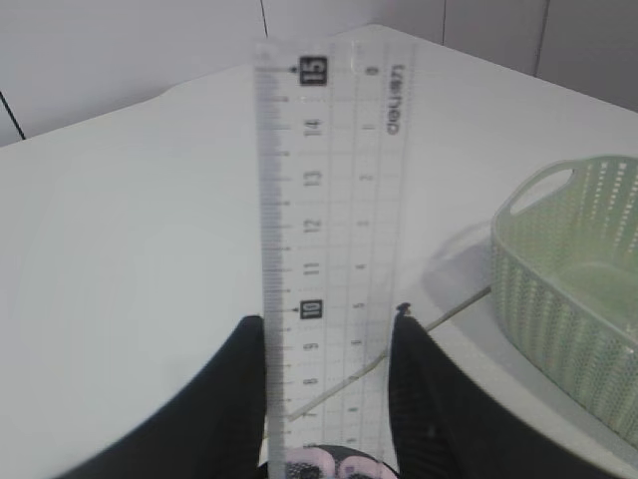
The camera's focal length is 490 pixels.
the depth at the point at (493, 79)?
The camera is 68 cm from the point at (493, 79).
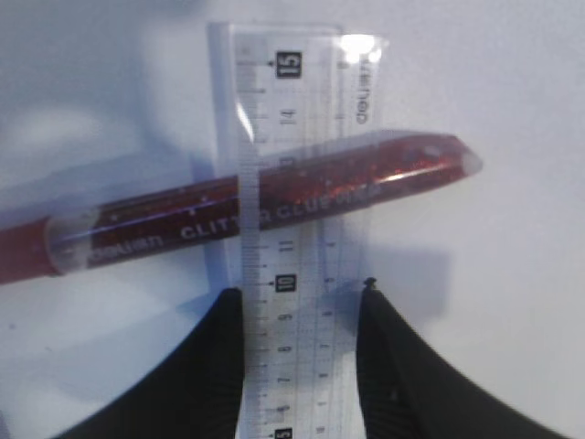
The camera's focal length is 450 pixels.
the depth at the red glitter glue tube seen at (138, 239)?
The camera is 10 cm from the red glitter glue tube seen at (138, 239).
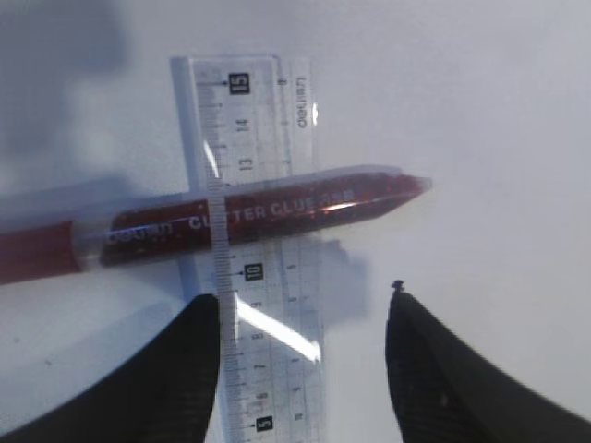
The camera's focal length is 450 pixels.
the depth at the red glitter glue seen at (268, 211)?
The camera is 12 cm from the red glitter glue seen at (268, 211).
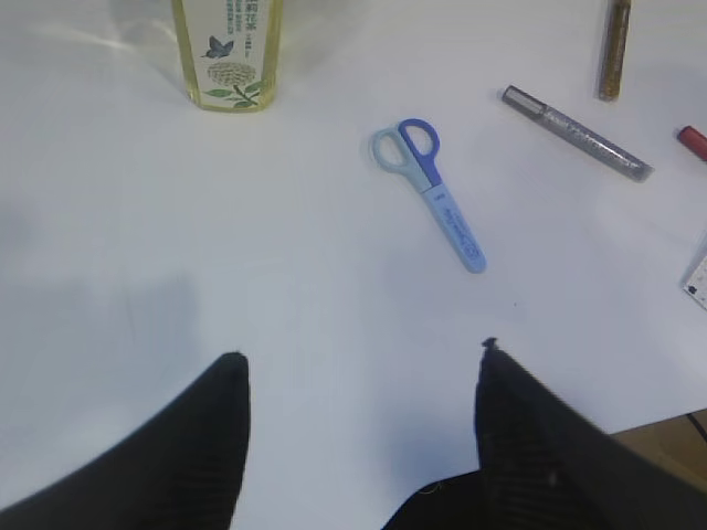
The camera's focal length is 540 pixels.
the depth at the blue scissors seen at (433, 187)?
The camera is 39 cm from the blue scissors seen at (433, 187).
